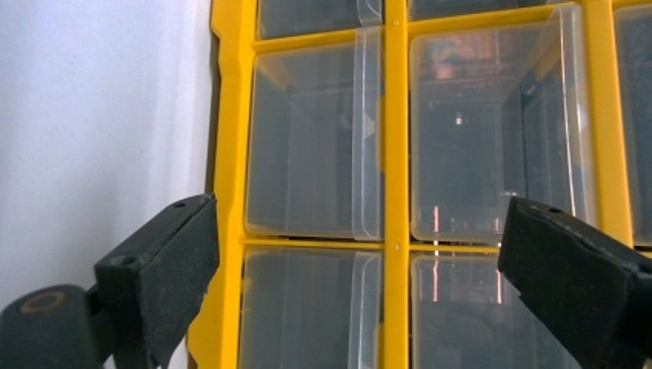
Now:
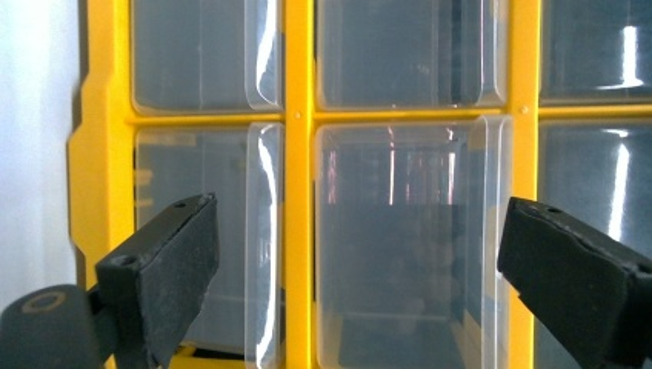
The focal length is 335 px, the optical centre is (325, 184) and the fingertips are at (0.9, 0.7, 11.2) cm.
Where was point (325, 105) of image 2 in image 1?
[419, 235]
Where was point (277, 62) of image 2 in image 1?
[379, 201]
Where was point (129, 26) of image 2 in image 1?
[247, 162]
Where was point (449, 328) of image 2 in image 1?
out of view
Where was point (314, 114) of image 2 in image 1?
[410, 246]
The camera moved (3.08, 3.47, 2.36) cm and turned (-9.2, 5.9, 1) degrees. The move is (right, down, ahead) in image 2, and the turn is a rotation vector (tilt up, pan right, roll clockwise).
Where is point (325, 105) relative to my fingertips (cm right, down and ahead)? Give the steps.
Match in image 1: (419, 235)
Lens distortion: small
Without the rotation = (419, 235) rotated by (9.2, -5.9, -1) degrees = (382, 179)
Parallax in y = 179 - 105 = 74 px
Pixels from centre = 179 - 184 = -5 px
Depth = (focal length * move down - pixels from centre * move ahead) / parallax = (335 * 3.47 - (-5) * 2.36) / 74 = (1162.45 - (-11.8)) / 74 = 1174.25 / 74 = 15.9 cm
Right of the camera = (x - centre x) * depth / focal length = (325 - 325) * 15.9 / 335 = 0.0 cm
Down from the camera = (y - centre y) * depth / focal length = (105 - 184) * 15.9 / 335 = -3.7 cm
Offset = (right, down, depth) - fingertips = (0.0, -3.7, 15.9) - (0.9, 0.7, 11.2) = (-0.9, -4.4, 4.7) cm
Between the fingers? no
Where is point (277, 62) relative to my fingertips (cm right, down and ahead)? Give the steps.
Match in image 1: (379, 201)
Lens distortion: small
Without the rotation = (379, 201) rotated by (9.2, -5.9, -1) degrees = (344, 146)
Parallax in y = 146 - 62 = 84 px
Pixels from centre = 146 - 184 = -38 px
Depth = (focal length * move down - pixels from centre * move ahead) / parallax = (335 * 3.47 - (-38) * 2.36) / 84 = (1162.45 - (-89.68)) / 84 = 1252.13 / 84 = 14.9 cm
Right of the camera = (x - centre x) * depth / focal length = (277 - 325) * 14.9 / 335 = -2.1 cm
Down from the camera = (y - centre y) * depth / focal length = (62 - 184) * 14.9 / 335 = -5.4 cm
Offset = (right, down, depth) - fingertips = (-2.1, -5.4, 14.9) - (0.9, 0.7, 11.2) = (-3.0, -6.1, 3.7) cm
Between the fingers? no
